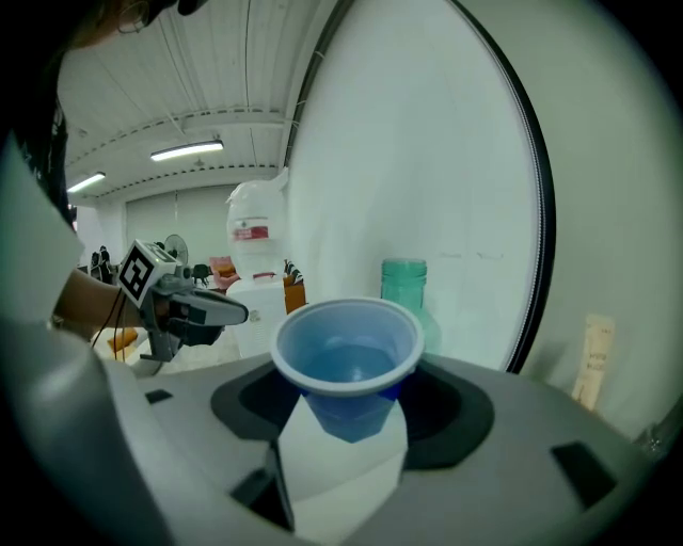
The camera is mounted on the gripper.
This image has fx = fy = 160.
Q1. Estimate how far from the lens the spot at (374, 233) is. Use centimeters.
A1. Roughly 47.4 cm from the viewpoint.

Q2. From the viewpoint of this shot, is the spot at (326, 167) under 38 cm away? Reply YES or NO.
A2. NO

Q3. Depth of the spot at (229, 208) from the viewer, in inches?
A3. Its depth is about 26.0 in.

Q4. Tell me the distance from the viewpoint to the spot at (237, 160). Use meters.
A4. 2.721 m from the camera.

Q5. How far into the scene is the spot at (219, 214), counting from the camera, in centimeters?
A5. Approximately 318.2 cm.

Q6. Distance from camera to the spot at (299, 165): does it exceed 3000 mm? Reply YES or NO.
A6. NO

